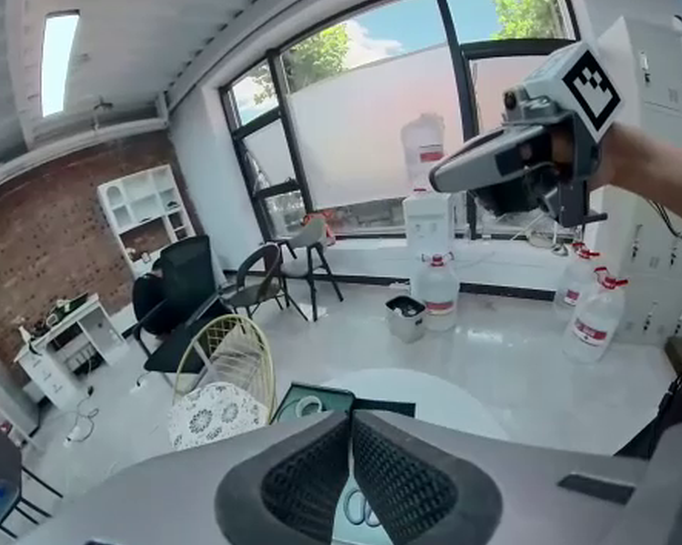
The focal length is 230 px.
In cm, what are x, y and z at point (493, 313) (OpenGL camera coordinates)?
(123.8, -31.1, -166.0)

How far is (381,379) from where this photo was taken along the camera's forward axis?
520 mm

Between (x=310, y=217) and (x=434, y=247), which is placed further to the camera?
(x=310, y=217)

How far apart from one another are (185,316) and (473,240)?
2465 mm

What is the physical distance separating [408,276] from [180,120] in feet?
13.177

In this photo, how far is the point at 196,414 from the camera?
720 mm

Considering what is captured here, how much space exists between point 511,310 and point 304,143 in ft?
9.070

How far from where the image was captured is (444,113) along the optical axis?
177.1 cm

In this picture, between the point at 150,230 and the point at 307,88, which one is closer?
the point at 307,88

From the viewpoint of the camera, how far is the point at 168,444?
3.659 ft

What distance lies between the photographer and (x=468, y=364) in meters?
1.312

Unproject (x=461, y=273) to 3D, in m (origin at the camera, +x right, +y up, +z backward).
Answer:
(1.085, 0.008, -1.965)

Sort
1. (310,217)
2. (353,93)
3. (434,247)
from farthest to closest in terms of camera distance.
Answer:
1. (310,217)
2. (353,93)
3. (434,247)

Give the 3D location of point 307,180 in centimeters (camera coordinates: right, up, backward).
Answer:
(-42.2, 114.7, -283.2)

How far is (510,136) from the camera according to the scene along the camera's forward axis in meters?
0.163

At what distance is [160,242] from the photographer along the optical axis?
317.9cm

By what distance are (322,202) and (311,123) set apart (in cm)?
92.7

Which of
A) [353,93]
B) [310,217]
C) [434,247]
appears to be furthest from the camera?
[310,217]

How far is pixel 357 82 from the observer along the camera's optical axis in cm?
199.5

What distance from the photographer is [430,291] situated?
1.528 metres

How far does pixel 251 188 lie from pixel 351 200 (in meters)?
1.586

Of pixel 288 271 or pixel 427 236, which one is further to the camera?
pixel 288 271

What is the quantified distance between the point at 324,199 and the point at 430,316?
1.957 m
